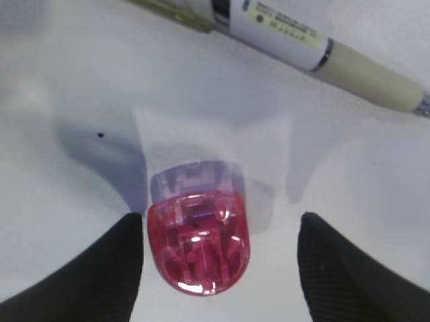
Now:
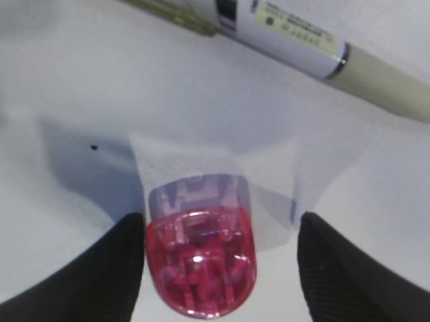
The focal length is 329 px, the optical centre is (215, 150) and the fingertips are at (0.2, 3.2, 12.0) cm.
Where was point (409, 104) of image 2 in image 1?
[390, 96]
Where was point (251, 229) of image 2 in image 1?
[245, 212]
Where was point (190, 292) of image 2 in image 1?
[188, 270]
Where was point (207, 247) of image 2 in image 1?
[204, 227]
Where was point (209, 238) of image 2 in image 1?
[206, 219]
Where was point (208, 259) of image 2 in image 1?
[205, 239]
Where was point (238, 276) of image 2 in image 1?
[233, 256]
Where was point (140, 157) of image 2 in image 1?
[142, 145]
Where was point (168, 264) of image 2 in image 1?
[167, 244]
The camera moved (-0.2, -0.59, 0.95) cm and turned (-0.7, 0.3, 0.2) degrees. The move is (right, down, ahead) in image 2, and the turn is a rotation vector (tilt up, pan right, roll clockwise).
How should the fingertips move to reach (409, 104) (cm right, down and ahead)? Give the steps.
Match in image 1: (390, 96)
Lens distortion: small
With the camera's turn undone = (390, 96) rotated by (0.7, -0.3, -0.2) degrees = (388, 91)
Shift in x = 388 − 409 = -21 px
Pixels from centre = 388 − 215 = 173 px
Depth = (focal length × move right − pixels from centre × move ahead) ÷ shift = (329 × (-0.2) − 173 × 0.95) ÷ (-21) = (-65.8 − 164.35) ÷ (-21) = -230.15 ÷ (-21) = 11.0 cm
Right of the camera = (x − centre x) × depth ÷ focal length = (409 − 215) × 11.0 ÷ 329 = 6.5 cm
Down from the camera = (y − centre y) × depth ÷ focal length = (104 − 150) × 11.0 ÷ 329 = -1.5 cm
Offset = (right, down, depth) − fingertips = (6.5, -1.5, 11.0) − (0.2, 3.2, 12.0) = (6.3, -4.7, -1.0) cm
Would the fingertips close on that exact spot? no
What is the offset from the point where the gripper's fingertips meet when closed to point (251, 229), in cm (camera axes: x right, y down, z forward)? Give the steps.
Match in image 1: (245, 212)
Lens distortion: small
With the camera's turn undone = (245, 212) rotated by (0.7, -0.3, -0.2) degrees = (243, 208)
Shift in y = 208 − 229 = -21 px
Pixels from centre = 208 − 150 = 58 px
Depth = (focal length × move down − pixels from centre × move ahead) ÷ shift = (329 × (-0.59) − 58 × 0.95) ÷ (-21) = (-194.11 − 55.1) ÷ (-21) = -249.21 ÷ (-21) = 11.9 cm
Right of the camera = (x − centre x) × depth ÷ focal length = (251 − 215) × 11.9 ÷ 329 = 1.3 cm
Down from the camera = (y − centre y) × depth ÷ focal length = (229 − 150) × 11.9 ÷ 329 = 2.9 cm
Offset = (right, down, depth) − fingertips = (1.3, 2.9, 11.9) − (0.2, 3.2, 12.0) = (1.1, -0.3, -0.1) cm
Would the fingertips close on that exact spot? yes
